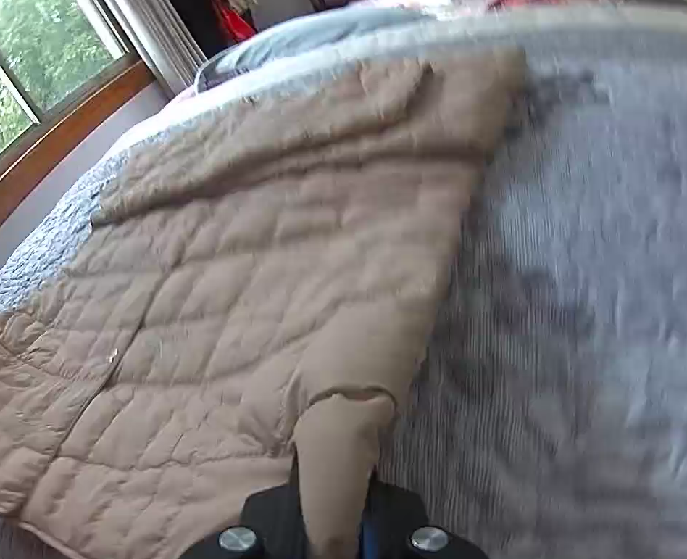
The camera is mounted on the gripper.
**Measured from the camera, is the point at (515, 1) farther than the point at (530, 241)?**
yes

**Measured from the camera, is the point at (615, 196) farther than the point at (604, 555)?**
yes

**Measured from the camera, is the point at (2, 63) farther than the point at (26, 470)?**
yes

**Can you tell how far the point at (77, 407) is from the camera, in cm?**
26.8

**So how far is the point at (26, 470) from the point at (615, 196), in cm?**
43.7

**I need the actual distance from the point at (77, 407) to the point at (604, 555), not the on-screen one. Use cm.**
33.1

